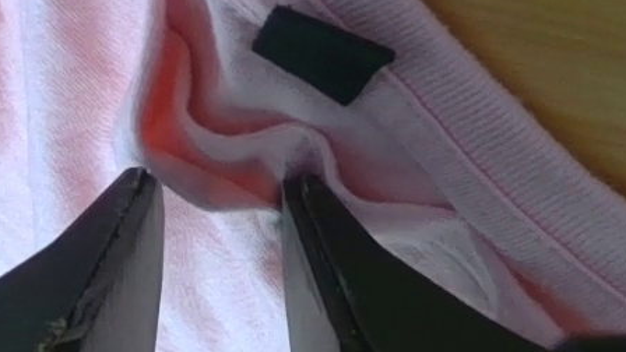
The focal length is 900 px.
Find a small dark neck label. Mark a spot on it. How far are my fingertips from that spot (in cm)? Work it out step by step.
Where the fingertips would meet: at (216, 173), depth ≈ 14.9 cm
Small dark neck label: at (320, 53), depth ≈ 11.8 cm
Forward = object depth − fingertip depth = 11.8 − 14.9 = -3.1 cm
Right of the fingertips ≈ 1.4 cm
Down from the fingertips ≈ -1.9 cm
Distance = √(forward² + right² + down²) = √((-3.1)² + 1.4² + (-1.9)²) = 3.9 cm
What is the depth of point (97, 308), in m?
0.09
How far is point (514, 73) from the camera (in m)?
0.11
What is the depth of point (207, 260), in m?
0.16
